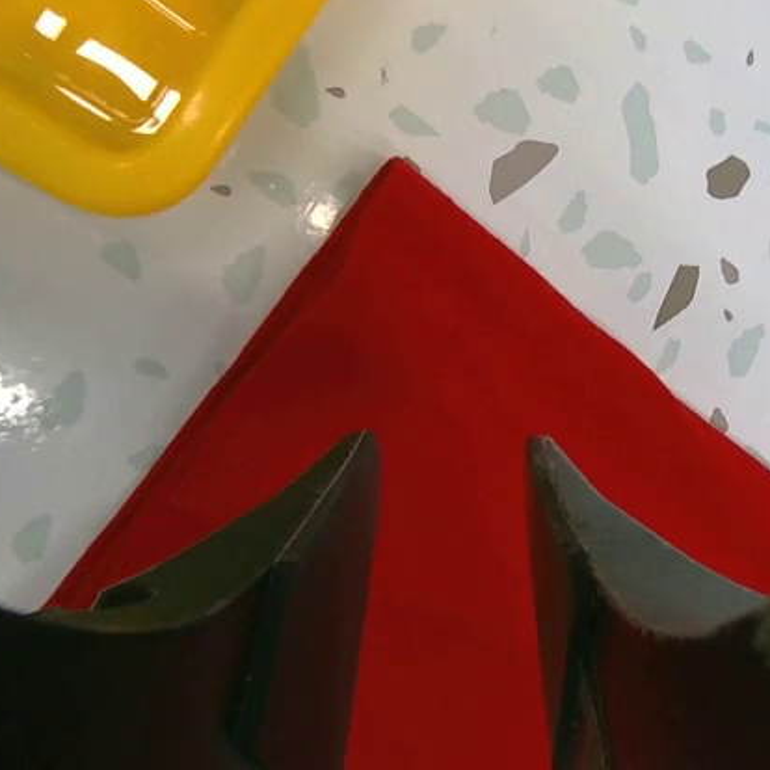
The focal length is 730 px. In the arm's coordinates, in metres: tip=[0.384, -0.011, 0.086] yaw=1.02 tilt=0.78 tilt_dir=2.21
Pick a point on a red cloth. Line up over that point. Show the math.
Red cloth: pixel (417, 333)
Going straight down, the gripper lands at: (374, 381)
Error right in the picture ≈ 0.014 m
Error up in the picture ≈ 0.014 m
Picture right, in the arm's axes = (cos(yaw), sin(yaw)) = (cos(1.02), sin(1.02)) = (0.523, 0.852)
Picture up, in the arm's axes = (-sin(yaw), cos(yaw)) = (-0.852, 0.523)
Move = error right × picture right + error up × picture up = 0.014 × (0.523, 0.852) + 0.014 × (-0.852, 0.523) = (-0.005, 0.019) m
New position = tip + move = (0.384, -0.011) + (-0.005, 0.019) = (0.379, 0.008) m
Distance to move = √((-0.005)² + 0.019²) = 0.01965 m
Already lined up (within 0.02 m)? 0.01965 < 0.02, so yes
